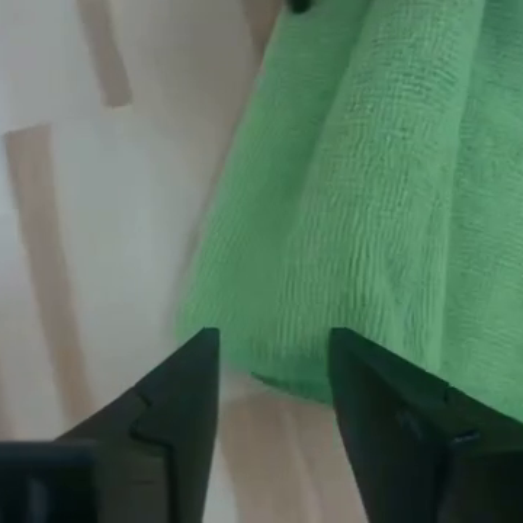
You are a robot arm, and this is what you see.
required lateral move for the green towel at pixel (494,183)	right
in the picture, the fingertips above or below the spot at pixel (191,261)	below
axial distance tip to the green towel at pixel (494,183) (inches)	2.1
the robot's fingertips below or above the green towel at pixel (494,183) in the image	below
